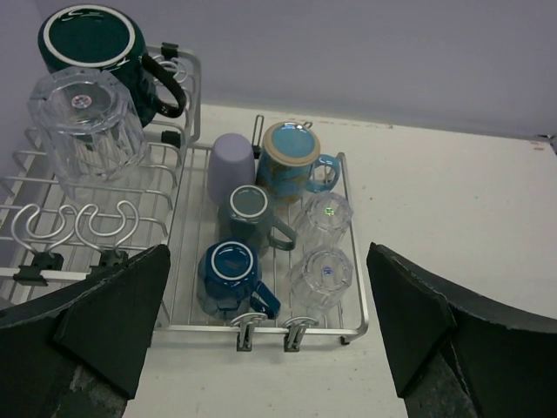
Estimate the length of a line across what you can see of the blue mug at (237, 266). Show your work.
True span ≈ 9.1 cm
Edges: (236, 240), (239, 314)
Span in pixels = √((239 - 236)² + (314 - 240)²) = 74 px
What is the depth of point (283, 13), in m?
0.584
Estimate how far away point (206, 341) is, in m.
0.479
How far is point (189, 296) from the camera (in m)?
0.507
